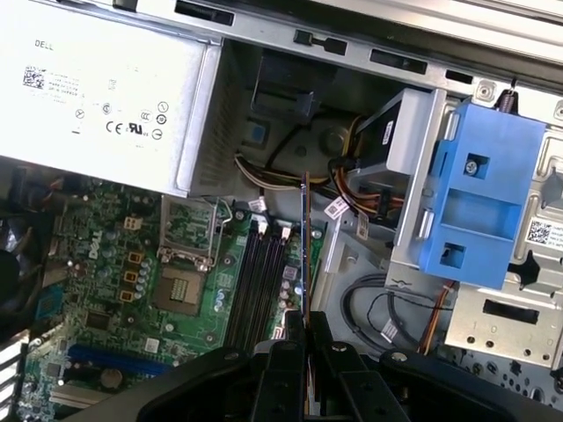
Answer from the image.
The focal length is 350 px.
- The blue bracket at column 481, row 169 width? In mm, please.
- around 42 mm
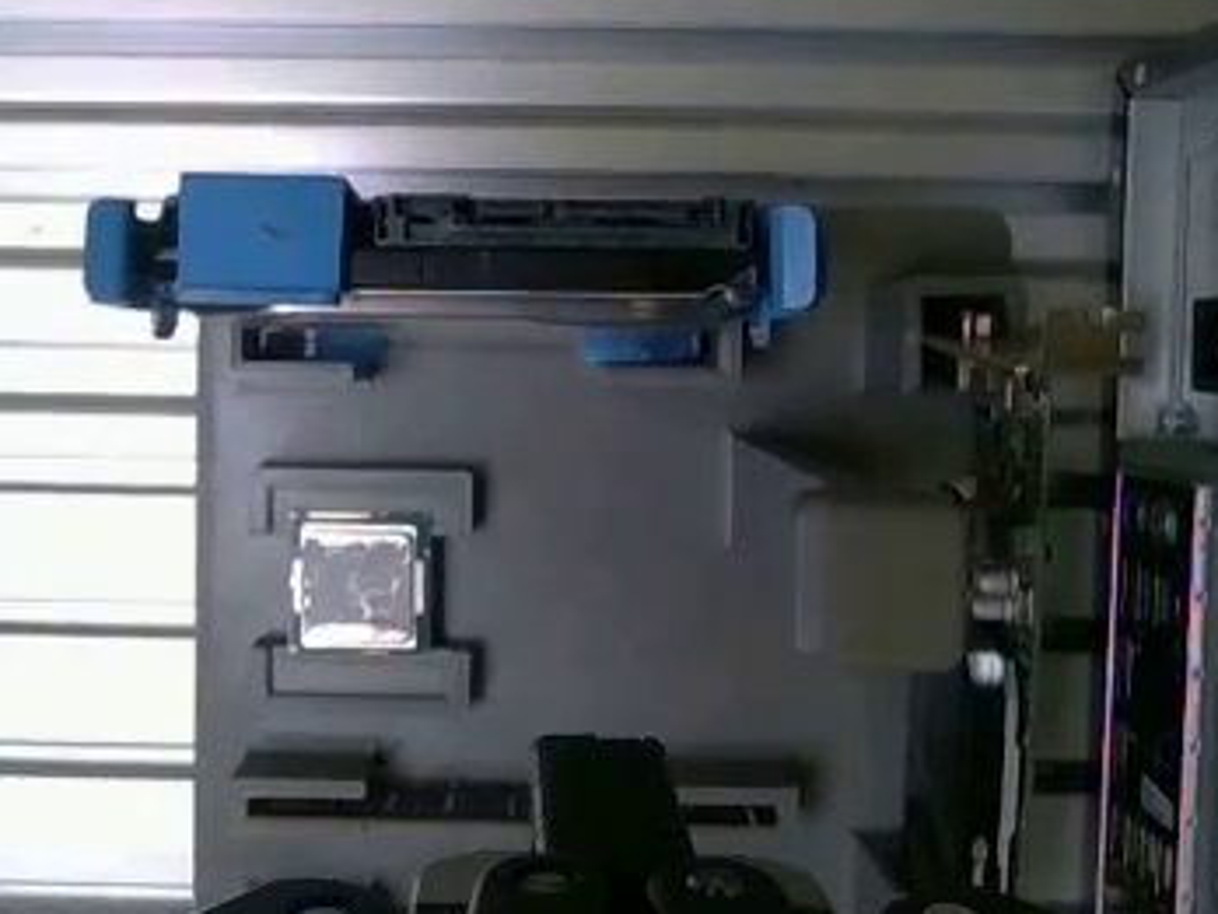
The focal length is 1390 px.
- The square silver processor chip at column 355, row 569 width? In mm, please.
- around 34 mm
